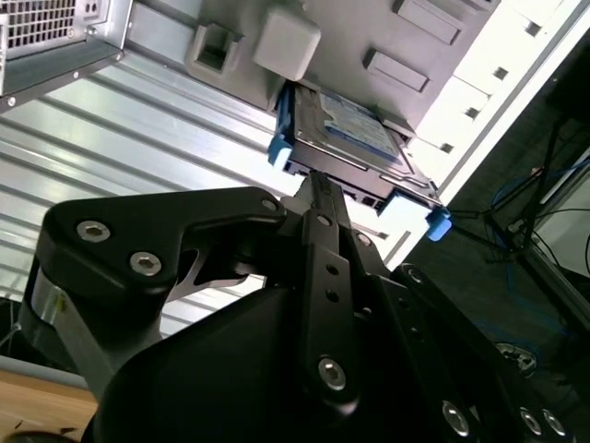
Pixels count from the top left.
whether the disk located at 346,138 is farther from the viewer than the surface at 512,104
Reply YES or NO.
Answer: NO
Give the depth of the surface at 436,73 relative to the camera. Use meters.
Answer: It's roughly 0.317 meters from the lens.
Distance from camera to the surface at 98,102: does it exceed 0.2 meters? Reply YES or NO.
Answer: YES
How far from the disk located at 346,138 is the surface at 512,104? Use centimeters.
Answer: It comes to 21.2 centimeters.
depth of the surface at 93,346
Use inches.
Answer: I'd estimate 2.7 inches.
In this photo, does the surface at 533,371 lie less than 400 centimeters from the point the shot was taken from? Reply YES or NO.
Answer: YES
